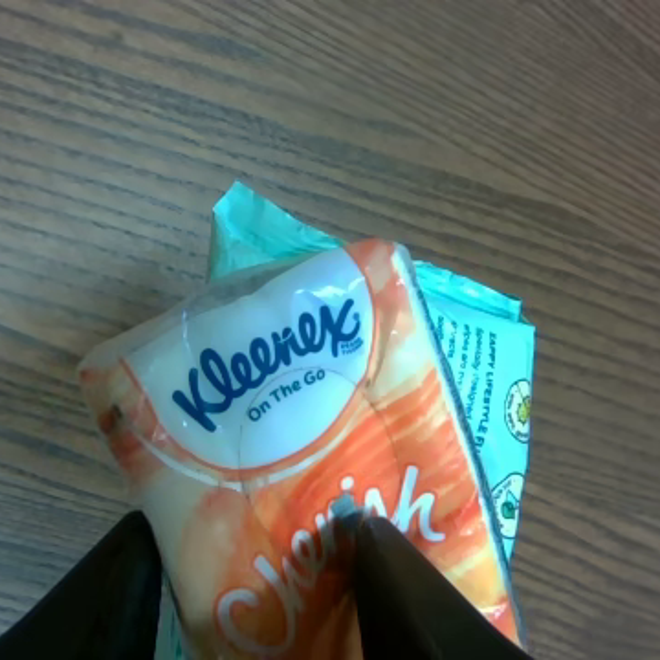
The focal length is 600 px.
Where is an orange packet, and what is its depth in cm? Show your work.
Location: (272, 396)
Edge pixels: (154, 533), (467, 428)
Apparent span = √((467 − 154)² + (533 − 428)²) = 330 px
Physical span ≈ 5.0 cm
Distance from the camera = focal length × physical span / apparent span = 600 × 5.0 / 330 = 9.1 cm
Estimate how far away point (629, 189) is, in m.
0.28
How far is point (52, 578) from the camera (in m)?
0.20
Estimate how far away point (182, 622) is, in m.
0.08
